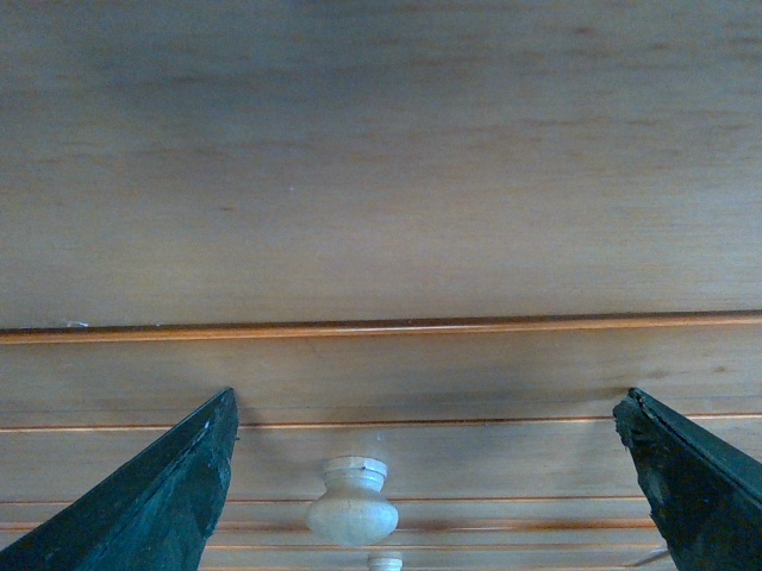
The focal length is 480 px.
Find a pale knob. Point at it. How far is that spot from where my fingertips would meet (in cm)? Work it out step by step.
Where the fingertips would meet: at (419, 397), depth ~ 10.0 cm
Pale knob: at (354, 506), depth ~ 12.3 cm
Forward = object depth - fingertip depth = 12.3 - 10.0 = 2.3 cm
Right of the fingertips ~ -1.5 cm
Down from the fingertips ~ 3.4 cm
Distance = sqrt(forward**2 + right**2 + down**2) = sqrt(2.3**2 + (-1.5)**2 + 3.4**2) = 4.4 cm
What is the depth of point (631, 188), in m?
0.061
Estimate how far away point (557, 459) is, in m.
0.130
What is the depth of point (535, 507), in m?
0.167
